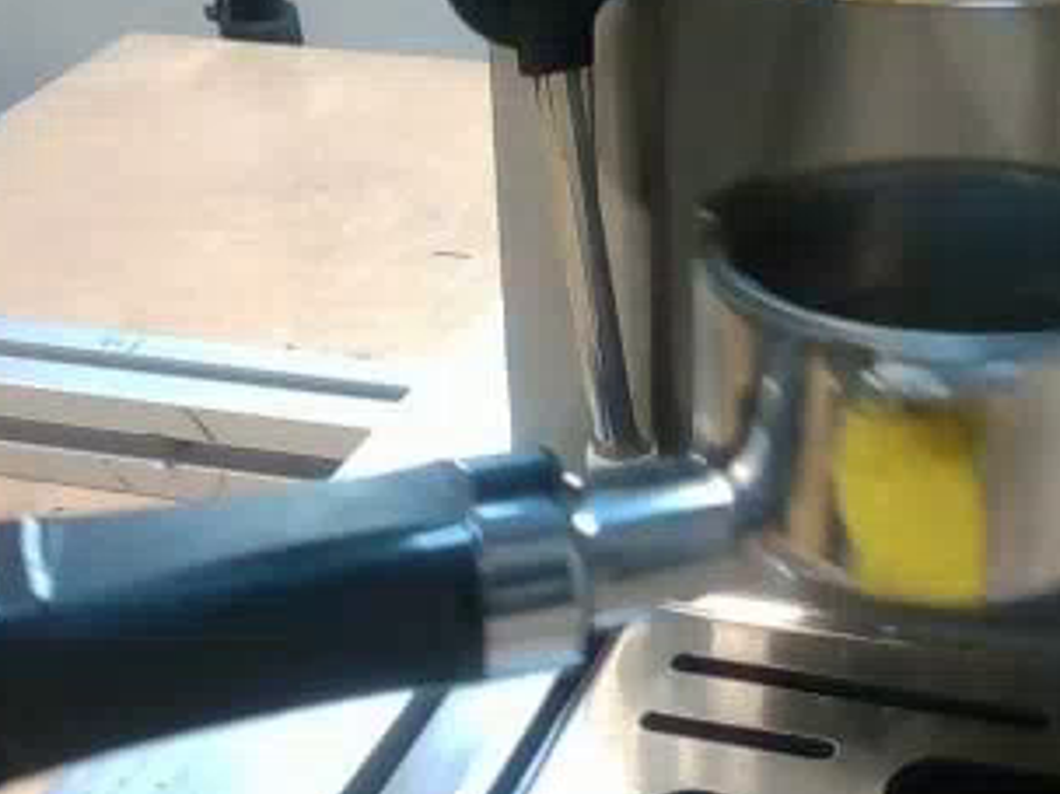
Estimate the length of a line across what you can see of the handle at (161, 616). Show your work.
True size ≈ 2.3 cm
Edges: (149, 513), (175, 728)
Size in the image = √((175 - 149)² + (728 - 513)²) = 217 px
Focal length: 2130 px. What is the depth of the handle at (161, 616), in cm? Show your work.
Distance = focal length · true size / size in the image = 2130 · 2.3 / 217 = 22.6 cm
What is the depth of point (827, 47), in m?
0.33
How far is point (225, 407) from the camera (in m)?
0.52
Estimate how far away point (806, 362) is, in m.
0.24
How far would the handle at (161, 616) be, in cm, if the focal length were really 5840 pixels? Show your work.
Distance = focal length · true size / size in the image = 5840 · 2.3 / 217 = 61.9 cm
